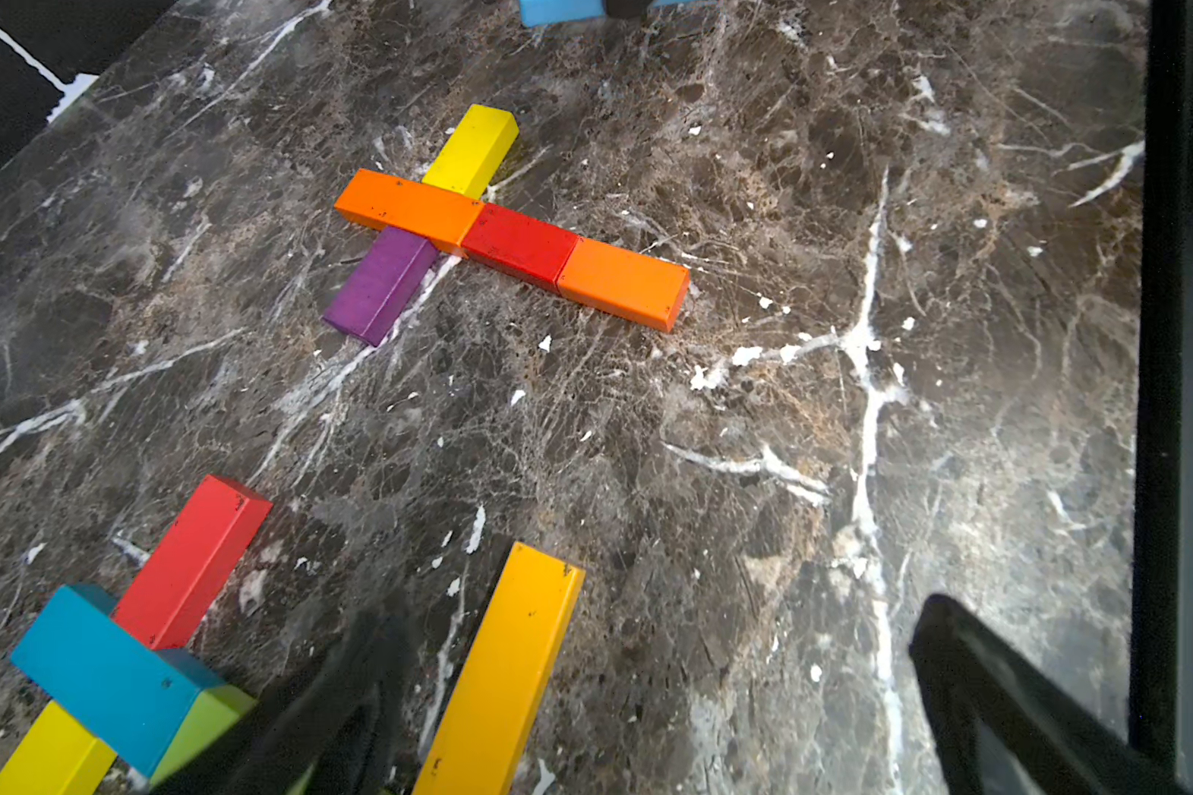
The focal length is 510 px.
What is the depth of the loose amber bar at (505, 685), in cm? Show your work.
True size ~ 3.2 cm
Edges: (463, 668), (542, 700)
Size in pixels = sqrt((542 - 463)**2 + (700 - 668)**2) = 85 px
Depth = focal length * true size / size in pixels = 510 * 3.2 / 85 = 19.2 cm
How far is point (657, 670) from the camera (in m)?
0.195
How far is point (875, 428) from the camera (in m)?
0.222
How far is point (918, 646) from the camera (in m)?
0.095
